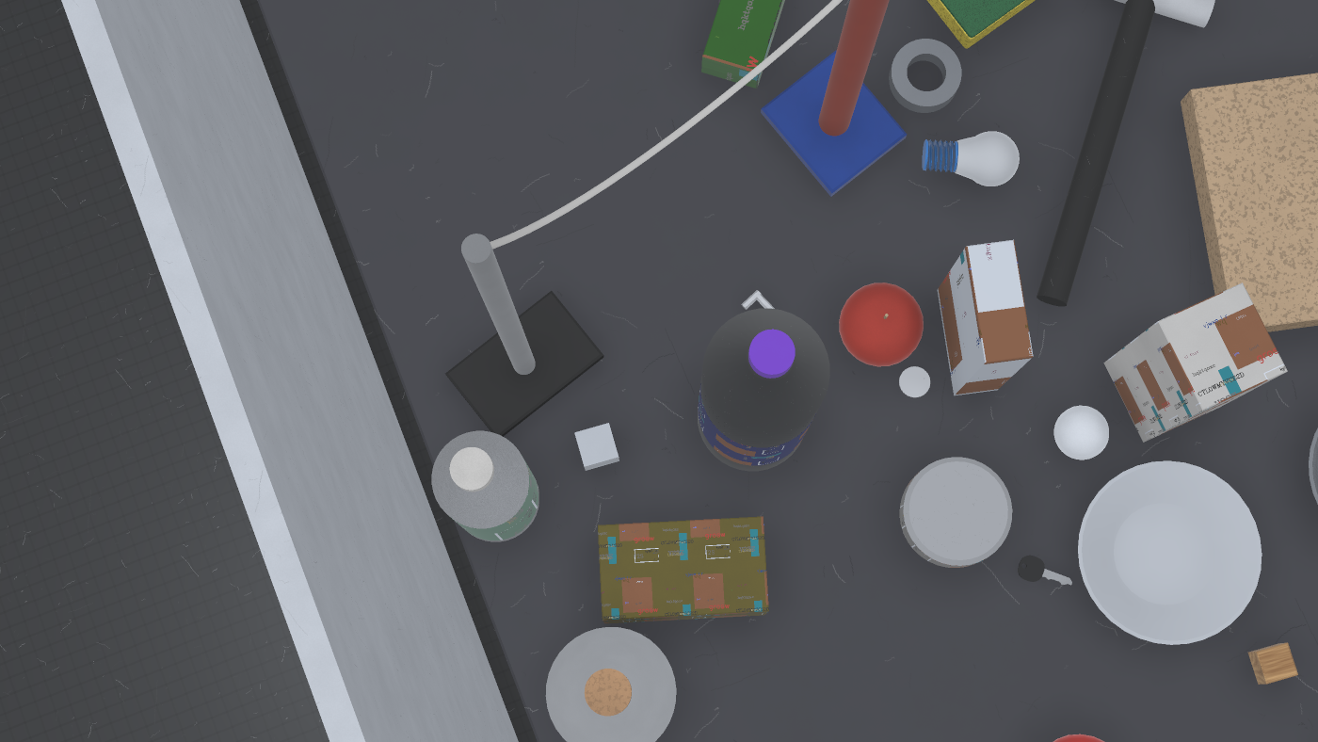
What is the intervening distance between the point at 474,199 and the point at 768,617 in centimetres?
41.3

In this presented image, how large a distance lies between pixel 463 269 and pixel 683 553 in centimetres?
30.3

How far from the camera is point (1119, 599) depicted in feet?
5.323

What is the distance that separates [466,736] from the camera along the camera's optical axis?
6.074ft

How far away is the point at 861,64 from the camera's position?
58.76 inches

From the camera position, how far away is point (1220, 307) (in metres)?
1.481

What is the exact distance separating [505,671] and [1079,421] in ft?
3.341

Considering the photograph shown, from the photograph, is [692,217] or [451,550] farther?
[451,550]

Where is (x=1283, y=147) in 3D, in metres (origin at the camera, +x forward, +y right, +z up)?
(1.654, 0.499, 0.179)

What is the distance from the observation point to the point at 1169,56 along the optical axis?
67.07 inches

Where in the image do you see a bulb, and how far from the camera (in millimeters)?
(974, 157), 1651 millimeters

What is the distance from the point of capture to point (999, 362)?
4.946 feet

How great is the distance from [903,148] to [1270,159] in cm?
29.1

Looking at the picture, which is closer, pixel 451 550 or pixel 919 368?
pixel 919 368

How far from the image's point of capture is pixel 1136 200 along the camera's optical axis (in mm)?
1685

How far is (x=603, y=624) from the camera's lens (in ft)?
5.353

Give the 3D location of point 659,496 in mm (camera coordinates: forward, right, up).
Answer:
(1647, 0, -100)

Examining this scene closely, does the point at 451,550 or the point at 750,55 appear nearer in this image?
the point at 750,55
